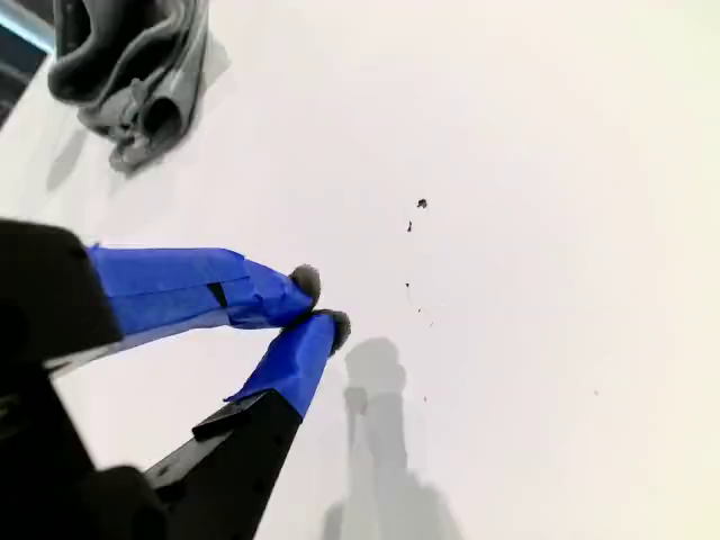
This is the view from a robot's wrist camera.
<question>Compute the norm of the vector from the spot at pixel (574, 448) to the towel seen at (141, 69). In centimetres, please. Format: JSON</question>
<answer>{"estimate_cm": 30.9}</answer>
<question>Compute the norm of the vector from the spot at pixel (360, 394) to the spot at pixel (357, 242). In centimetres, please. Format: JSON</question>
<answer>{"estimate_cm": 5.1}</answer>
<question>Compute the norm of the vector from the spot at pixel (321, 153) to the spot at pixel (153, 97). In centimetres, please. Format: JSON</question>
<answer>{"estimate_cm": 14.1}</answer>
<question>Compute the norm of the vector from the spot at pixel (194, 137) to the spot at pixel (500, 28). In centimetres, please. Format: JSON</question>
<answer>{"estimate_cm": 17.3}</answer>
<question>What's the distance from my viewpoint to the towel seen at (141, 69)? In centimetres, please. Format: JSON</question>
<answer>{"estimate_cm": 30.6}</answer>
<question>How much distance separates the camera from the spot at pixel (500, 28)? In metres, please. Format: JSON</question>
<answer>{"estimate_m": 0.164}</answer>
